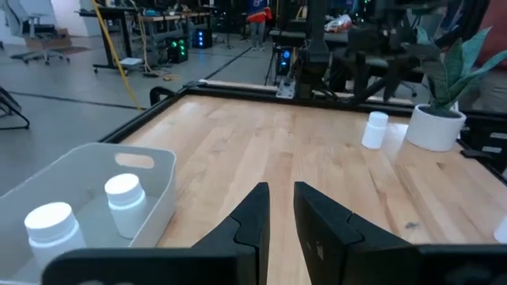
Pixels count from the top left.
Q1. If the picture stays fixed, which way must the frame move to put the white cap @ <123, 189> in the centre, left or right?
A1. Left.

Q2. Suppose two copies of the bottle @ <51, 225> slid sideways at the same speed in opposite directions. Which way, right or left, is the one that exits the photo first going?
A2. Left.

